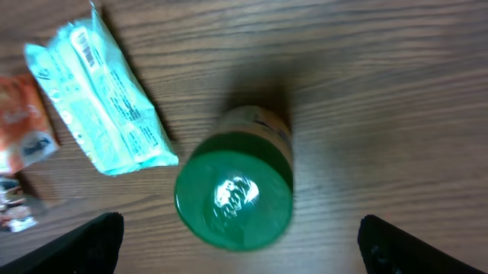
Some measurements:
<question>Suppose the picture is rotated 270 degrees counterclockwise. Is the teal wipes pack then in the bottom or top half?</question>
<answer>top</answer>
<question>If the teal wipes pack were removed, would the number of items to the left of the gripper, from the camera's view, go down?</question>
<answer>yes</answer>
